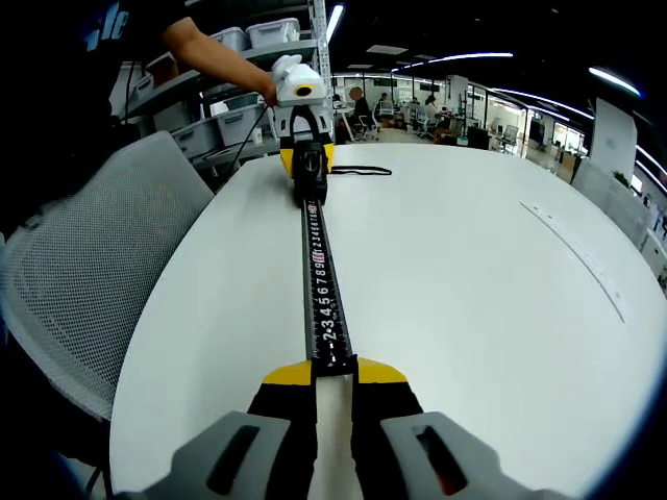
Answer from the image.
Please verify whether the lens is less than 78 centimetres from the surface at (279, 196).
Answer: Yes.
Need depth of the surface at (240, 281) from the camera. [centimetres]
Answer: Approx. 19.4 centimetres.
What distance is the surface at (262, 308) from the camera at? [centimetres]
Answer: Approx. 16.9 centimetres.
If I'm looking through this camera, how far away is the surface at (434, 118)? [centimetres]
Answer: Approx. 414.0 centimetres.
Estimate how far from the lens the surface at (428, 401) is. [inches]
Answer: Approx. 4.1 inches.
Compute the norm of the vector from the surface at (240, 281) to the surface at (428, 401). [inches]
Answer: Approx. 7.3 inches.
